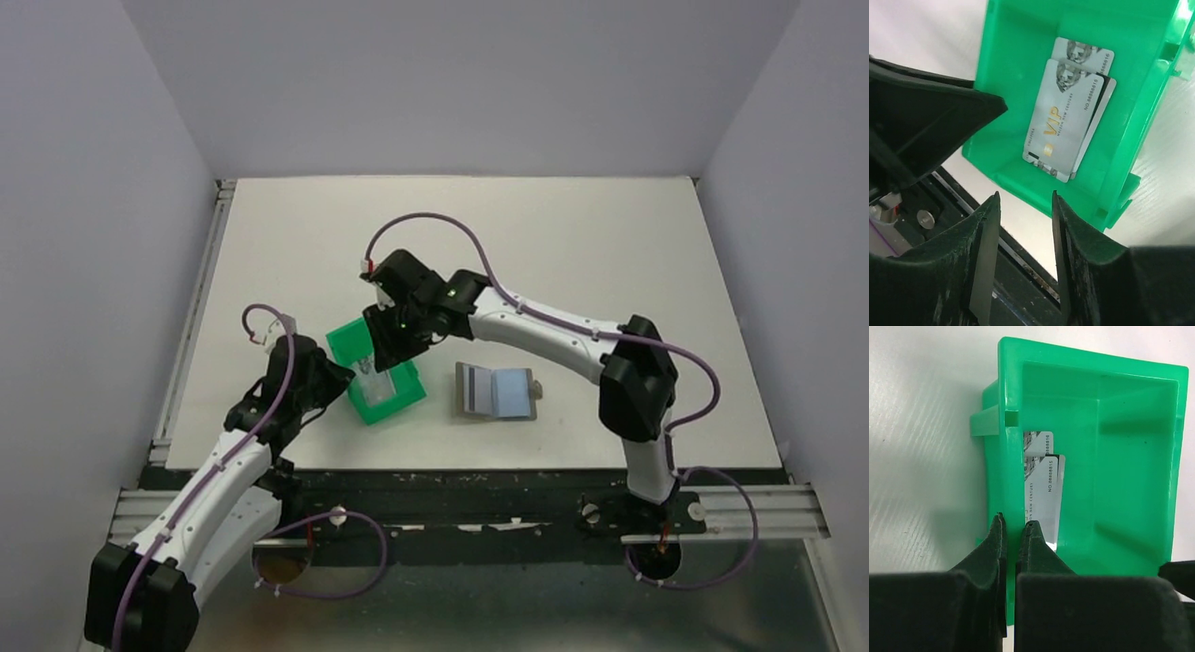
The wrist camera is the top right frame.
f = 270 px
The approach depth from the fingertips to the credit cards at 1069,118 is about 0.11m.
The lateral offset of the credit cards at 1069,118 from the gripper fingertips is 0.04m right.
